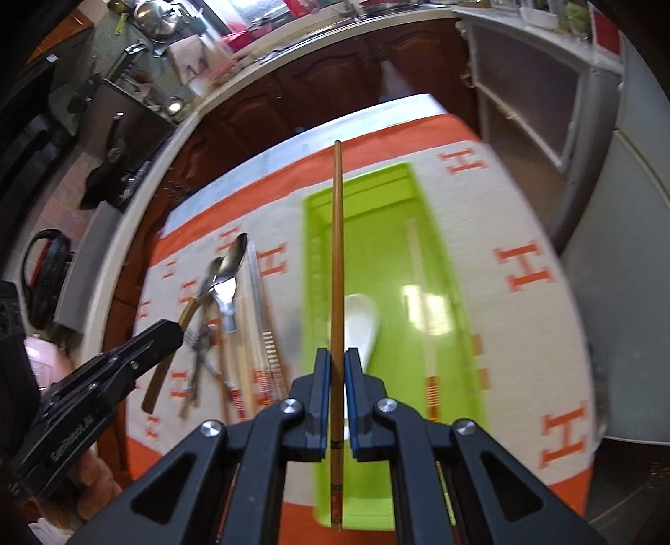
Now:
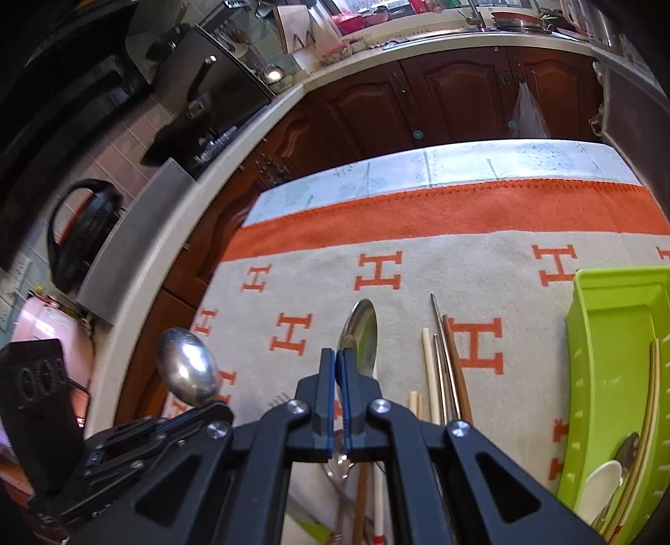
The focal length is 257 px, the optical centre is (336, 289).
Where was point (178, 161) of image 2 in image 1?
[109, 201]
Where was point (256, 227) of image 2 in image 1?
[169, 237]
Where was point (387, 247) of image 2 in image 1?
[234, 225]
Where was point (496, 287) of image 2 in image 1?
[286, 225]
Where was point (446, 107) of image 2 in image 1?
[319, 100]
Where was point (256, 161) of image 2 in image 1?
[166, 187]
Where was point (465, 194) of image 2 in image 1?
[280, 175]
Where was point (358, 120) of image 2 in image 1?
[248, 130]
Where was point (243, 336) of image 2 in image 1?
[165, 306]
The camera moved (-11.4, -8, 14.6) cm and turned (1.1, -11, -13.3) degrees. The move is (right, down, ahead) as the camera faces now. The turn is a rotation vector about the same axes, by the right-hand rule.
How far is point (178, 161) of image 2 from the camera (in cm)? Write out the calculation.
Match in image 1: (109, 201)
Lens distortion: too large to triangulate
Estimated depth ≈ 60.6 cm
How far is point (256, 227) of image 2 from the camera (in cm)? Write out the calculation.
Match in image 1: (169, 237)
Lens distortion: too large to triangulate
Estimated depth ≈ 40.7 cm
